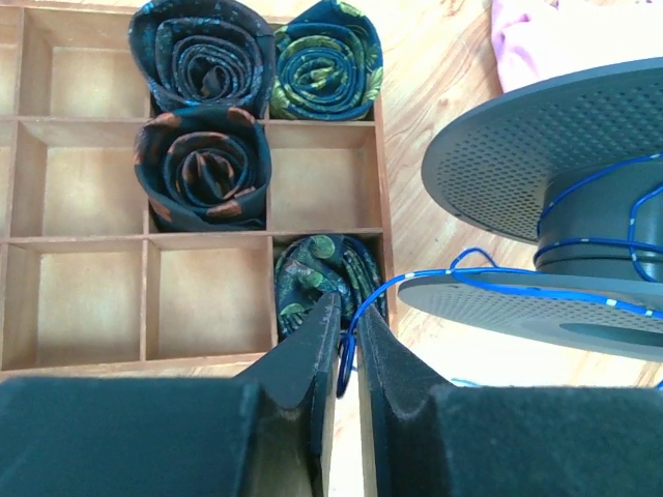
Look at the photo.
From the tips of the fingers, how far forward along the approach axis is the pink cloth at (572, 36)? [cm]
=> 34.7 centimeters more.
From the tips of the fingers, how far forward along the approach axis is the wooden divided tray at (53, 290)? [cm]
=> 10.2 centimeters more.
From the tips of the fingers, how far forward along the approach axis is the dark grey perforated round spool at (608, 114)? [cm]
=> 4.5 centimeters more.
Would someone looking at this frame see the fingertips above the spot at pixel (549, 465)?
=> Yes.
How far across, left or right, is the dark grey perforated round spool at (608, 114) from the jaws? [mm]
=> My estimate is 83 millimeters to the right.
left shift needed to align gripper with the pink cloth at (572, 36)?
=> no
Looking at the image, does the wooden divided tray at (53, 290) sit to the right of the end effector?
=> no
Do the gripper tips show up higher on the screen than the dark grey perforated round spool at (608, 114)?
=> No.
